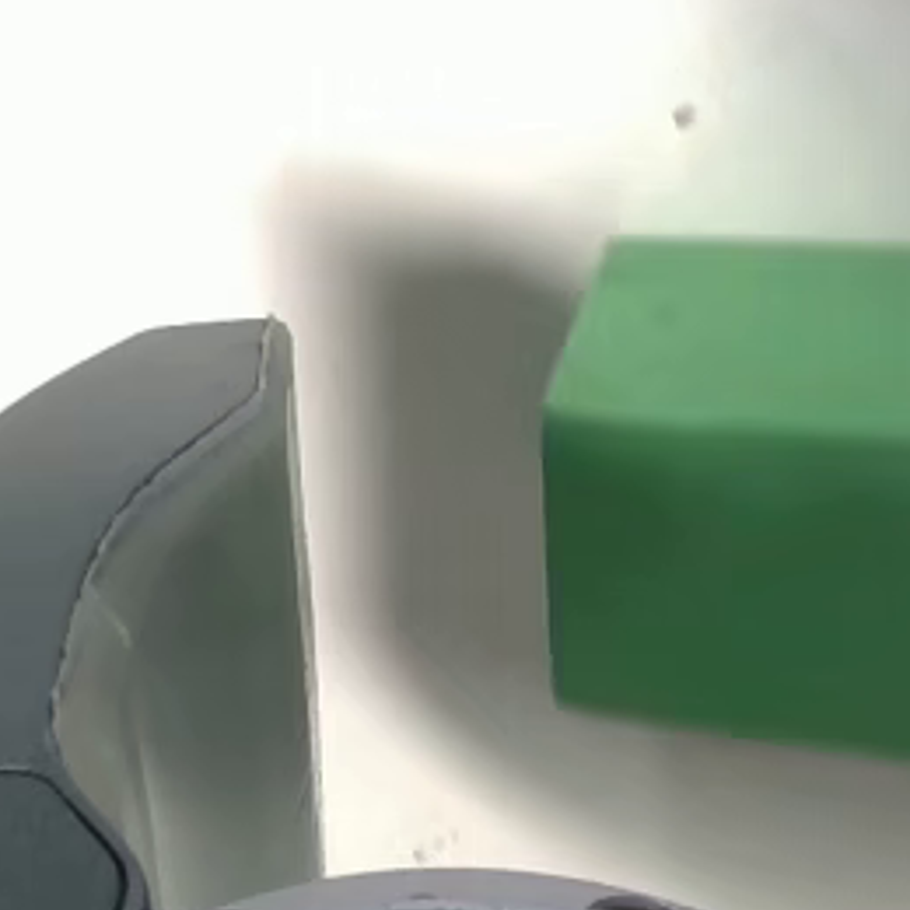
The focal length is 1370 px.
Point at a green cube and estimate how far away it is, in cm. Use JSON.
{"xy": [768, 425], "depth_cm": 12.4}
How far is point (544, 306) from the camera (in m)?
0.17
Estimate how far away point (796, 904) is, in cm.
20.7
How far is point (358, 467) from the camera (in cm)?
19.3
